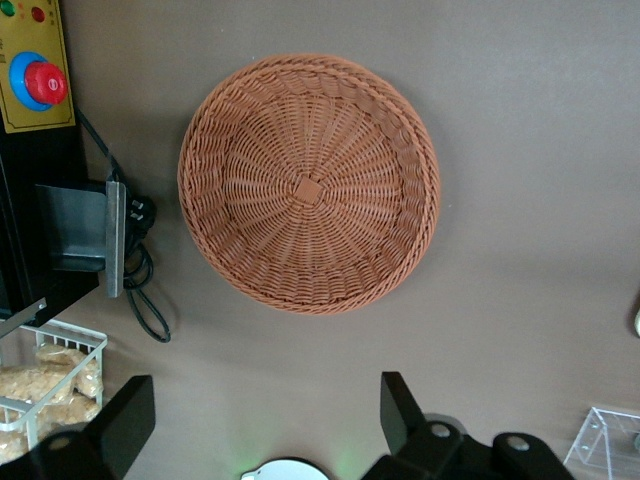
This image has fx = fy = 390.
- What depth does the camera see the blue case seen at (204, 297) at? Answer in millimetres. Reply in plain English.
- I don't see the blue case anywhere in the frame.
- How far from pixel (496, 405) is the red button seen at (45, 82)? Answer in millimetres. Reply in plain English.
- 689mm
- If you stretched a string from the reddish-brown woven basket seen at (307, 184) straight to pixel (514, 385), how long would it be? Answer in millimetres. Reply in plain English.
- approx 402mm
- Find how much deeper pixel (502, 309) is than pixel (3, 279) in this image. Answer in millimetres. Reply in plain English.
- Something like 95mm.
